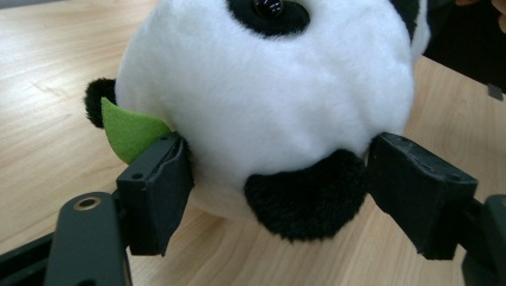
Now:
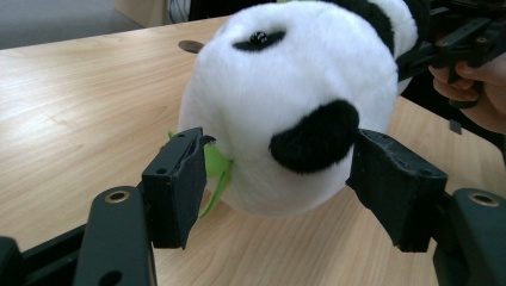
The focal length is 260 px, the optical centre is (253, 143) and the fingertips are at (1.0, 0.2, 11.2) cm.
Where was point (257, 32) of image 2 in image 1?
out of view
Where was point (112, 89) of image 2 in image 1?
[106, 54]
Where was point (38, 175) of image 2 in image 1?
[19, 148]
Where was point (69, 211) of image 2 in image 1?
[54, 188]
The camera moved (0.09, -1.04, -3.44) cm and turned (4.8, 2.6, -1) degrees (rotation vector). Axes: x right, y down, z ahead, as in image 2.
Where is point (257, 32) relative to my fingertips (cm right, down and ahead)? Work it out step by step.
Same point in image 1: out of view, so can't triangulate
Depth: about 13.7 cm
Right of the camera = (x - centre x) * depth / focal length = (257 - 253) * 13.7 / 260 = 0.2 cm
Down from the camera = (y - centre y) * depth / focal length = (32 - 143) * 13.7 / 260 = -5.8 cm
Offset = (right, down, depth) - fingertips = (0.2, -5.8, 13.7) - (1.0, 0.2, 11.2) = (-0.8, -6.0, 2.5) cm
Would closing now pinch that exact spot? no
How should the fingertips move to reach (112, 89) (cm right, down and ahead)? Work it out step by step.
Same point in image 1: (106, 54)
Lens distortion: small
Without the rotation = (106, 54) rotated by (-4.8, -2.6, 1) degrees = (95, 73)
Shift in x = 95 - 112 = -17 px
Pixels from centre = 95 - 253 = -158 px
Depth = (focal length * move right - pixels from centre * move ahead) / shift = (260 * 0.09 - (-158) * (-3.44)) / (-17) = (23.4 - 543.52) / (-17) = -520.12 / (-17) = 30.6 cm
Right of the camera = (x - centre x) * depth / focal length = (112 - 253) * 30.6 / 260 = -16.6 cm
Down from the camera = (y - centre y) * depth / focal length = (89 - 143) * 30.6 / 260 = -6.4 cm
Offset = (right, down, depth) - fingertips = (-16.6, -6.4, 30.6) - (1.0, 0.2, 11.2) = (-17.6, -6.6, 19.4) cm
Would closing now pinch that exact spot? no
